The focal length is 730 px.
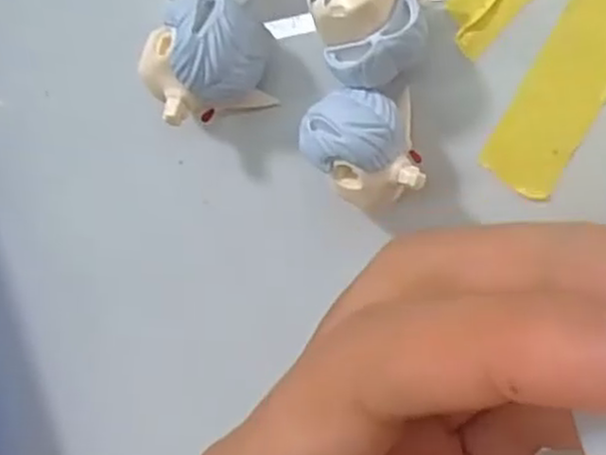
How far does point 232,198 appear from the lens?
18.8 cm

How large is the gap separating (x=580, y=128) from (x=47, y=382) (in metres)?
0.151

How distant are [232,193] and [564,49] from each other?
0.088 m

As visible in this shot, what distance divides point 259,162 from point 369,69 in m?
0.041

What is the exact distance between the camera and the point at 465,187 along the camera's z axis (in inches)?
6.99

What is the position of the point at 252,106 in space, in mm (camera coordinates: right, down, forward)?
(-11, -28, 179)

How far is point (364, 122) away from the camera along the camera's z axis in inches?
6.24

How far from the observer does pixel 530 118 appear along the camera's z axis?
17.3cm

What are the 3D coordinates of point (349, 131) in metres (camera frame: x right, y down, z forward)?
(0.011, -0.020, 0.158)

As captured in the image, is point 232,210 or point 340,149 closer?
point 340,149

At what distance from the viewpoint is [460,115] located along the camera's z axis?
0.577ft

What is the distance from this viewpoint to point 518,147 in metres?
0.174

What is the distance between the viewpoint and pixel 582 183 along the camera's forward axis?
17.3 cm

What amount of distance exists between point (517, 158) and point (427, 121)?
24 mm

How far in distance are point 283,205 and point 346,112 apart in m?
0.035

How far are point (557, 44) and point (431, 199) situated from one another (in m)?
0.048

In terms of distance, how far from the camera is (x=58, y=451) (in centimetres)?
20.5

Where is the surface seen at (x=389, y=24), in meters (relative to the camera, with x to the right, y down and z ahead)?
(0.019, -0.044, 0.159)

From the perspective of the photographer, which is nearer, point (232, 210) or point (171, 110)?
point (171, 110)

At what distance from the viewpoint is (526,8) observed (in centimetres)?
17.0
